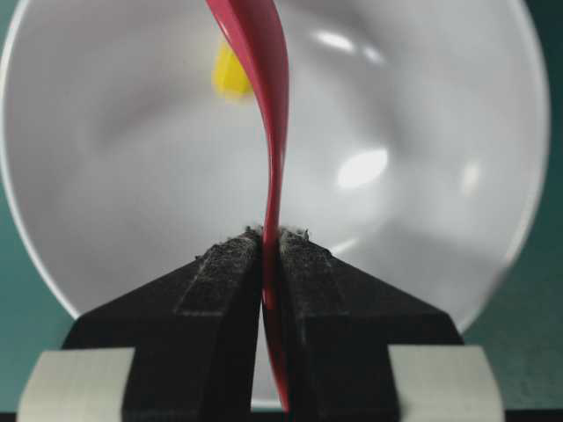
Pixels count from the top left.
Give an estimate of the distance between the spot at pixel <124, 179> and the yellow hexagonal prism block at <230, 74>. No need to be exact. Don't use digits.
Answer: Fifty-four millimetres
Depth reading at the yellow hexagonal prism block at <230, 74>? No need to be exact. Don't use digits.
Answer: One hundred ninety-six millimetres
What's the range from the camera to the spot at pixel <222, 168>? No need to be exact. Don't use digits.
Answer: Two hundred fourteen millimetres
